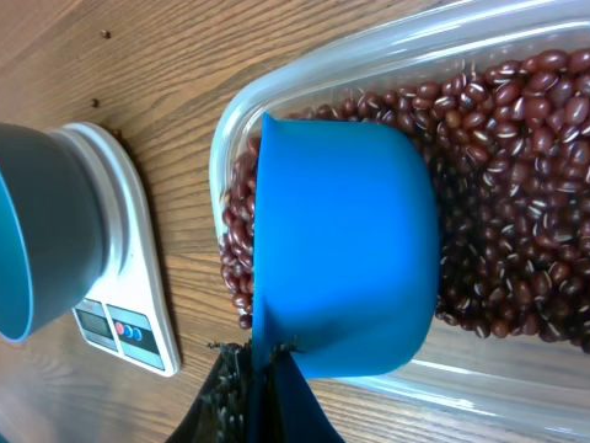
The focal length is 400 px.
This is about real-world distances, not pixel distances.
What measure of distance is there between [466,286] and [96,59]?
0.32m

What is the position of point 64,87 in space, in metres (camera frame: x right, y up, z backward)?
(-0.216, 0.125, -0.356)

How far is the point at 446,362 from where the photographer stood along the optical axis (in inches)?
7.99

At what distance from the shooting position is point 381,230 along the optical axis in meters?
0.11

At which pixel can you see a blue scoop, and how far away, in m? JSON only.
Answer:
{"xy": [343, 246], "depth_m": 0.104}

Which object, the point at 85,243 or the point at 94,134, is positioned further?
the point at 94,134

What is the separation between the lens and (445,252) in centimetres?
14.3

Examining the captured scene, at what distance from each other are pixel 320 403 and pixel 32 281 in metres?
0.20

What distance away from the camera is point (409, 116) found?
0.14 meters

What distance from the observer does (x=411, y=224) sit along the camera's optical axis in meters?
0.11

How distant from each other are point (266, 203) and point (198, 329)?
0.24 m

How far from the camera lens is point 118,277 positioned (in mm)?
320

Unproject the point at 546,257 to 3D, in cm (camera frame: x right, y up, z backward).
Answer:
(7.8, -1.1, -12.9)

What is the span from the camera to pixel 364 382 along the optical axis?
9.20 inches

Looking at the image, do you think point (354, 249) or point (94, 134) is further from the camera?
point (94, 134)

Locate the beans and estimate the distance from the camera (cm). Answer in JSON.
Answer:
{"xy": [541, 185], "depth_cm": 12.7}

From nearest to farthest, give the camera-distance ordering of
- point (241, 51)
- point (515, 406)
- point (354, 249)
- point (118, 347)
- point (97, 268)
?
point (354, 249)
point (515, 406)
point (241, 51)
point (97, 268)
point (118, 347)

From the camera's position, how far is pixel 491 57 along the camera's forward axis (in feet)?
0.40
